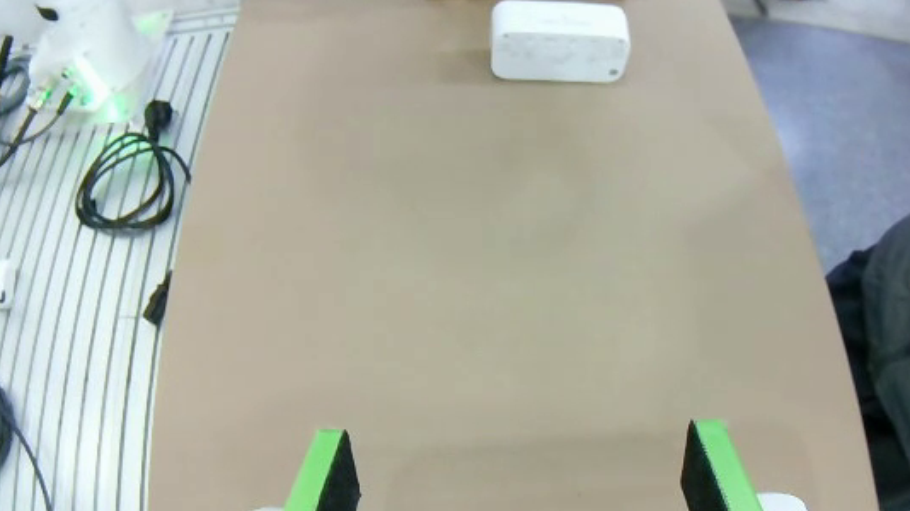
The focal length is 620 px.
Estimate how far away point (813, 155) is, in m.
1.828
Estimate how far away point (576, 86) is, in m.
0.626
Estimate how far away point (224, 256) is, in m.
0.510
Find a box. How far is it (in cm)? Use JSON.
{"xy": [558, 40], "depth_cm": 57.3}
